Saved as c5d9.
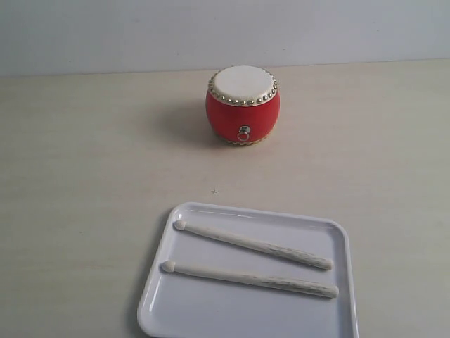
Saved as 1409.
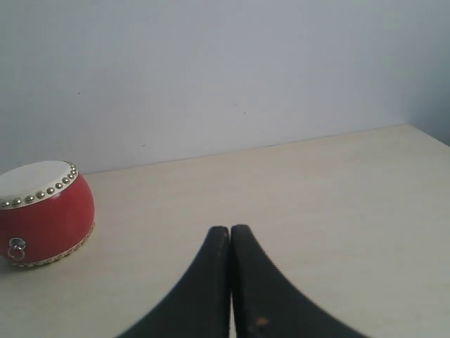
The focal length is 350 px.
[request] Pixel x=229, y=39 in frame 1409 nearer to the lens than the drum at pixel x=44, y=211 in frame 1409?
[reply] No
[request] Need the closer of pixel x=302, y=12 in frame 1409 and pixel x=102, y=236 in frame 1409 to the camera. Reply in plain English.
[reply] Pixel x=102, y=236 in frame 1409, by the look of it.
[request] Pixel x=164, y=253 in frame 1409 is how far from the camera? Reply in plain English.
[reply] 44.8 cm from the camera.
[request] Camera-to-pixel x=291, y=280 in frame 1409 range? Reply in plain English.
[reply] 38.2 cm.
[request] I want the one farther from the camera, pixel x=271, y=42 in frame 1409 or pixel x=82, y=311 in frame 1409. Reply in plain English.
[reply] Pixel x=271, y=42 in frame 1409 sits farther back.
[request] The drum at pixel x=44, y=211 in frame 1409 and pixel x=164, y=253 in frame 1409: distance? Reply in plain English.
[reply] I get 15.5 cm.
